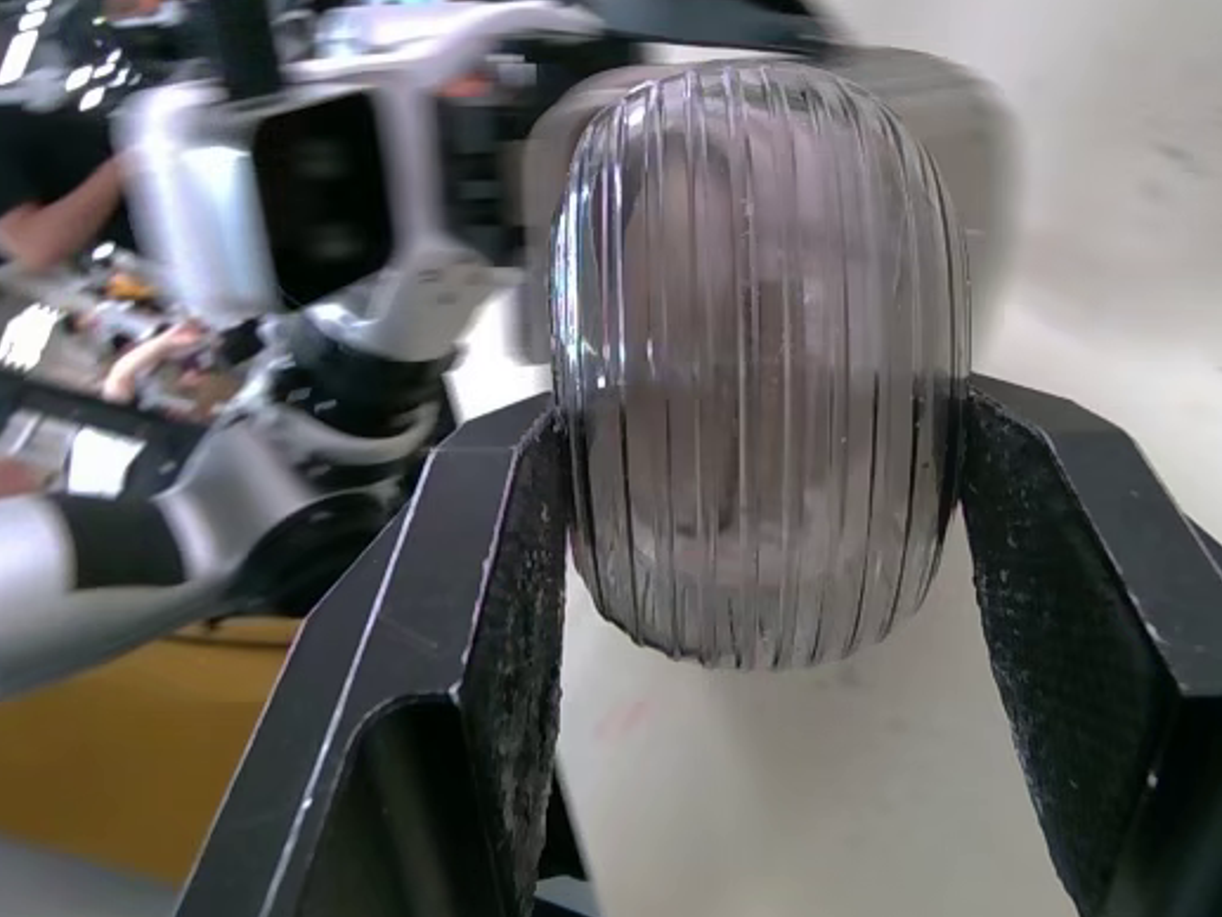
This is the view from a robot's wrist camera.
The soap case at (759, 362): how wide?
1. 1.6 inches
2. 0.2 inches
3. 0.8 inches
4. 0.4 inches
1.
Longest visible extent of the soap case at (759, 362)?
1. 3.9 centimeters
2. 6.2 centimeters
2.
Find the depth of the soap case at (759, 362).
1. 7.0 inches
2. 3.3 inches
2.
